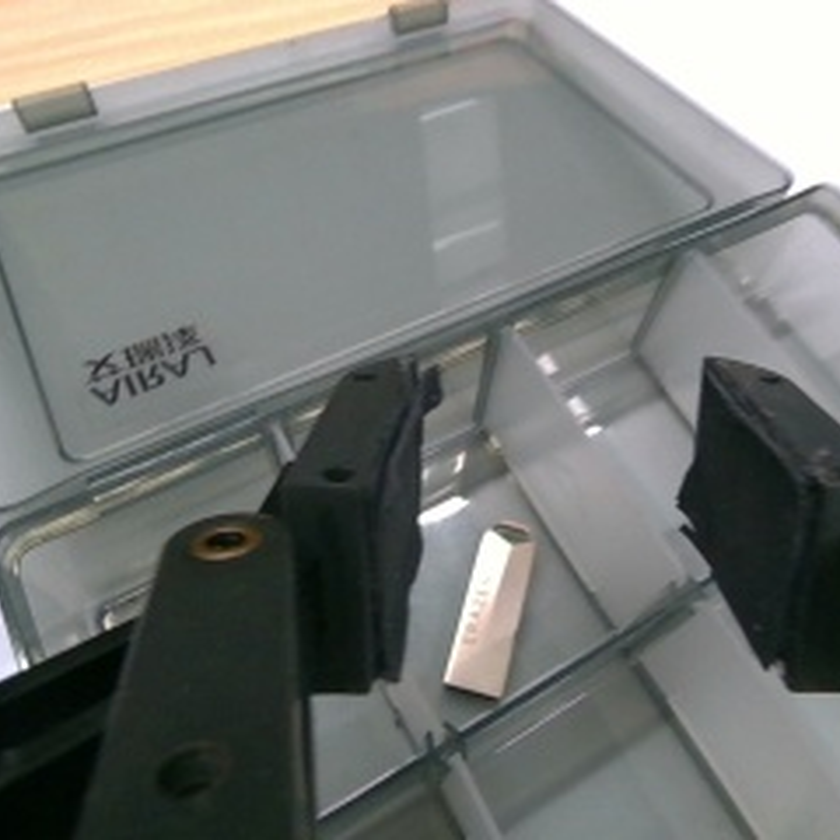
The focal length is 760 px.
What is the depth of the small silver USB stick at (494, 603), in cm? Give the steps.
Actual size ≈ 3.7 cm
Edge pixels: (472, 690), (516, 524)
Size in pixels = √((516 − 472)² + (690 − 524)²) = 172 px
Distance from the camera = focal length × actual size / size in pixels = 760 × 3.7 / 172 = 16.3 cm
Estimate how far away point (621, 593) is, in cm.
15.4
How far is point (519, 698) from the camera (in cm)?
15.0
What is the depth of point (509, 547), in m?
0.171
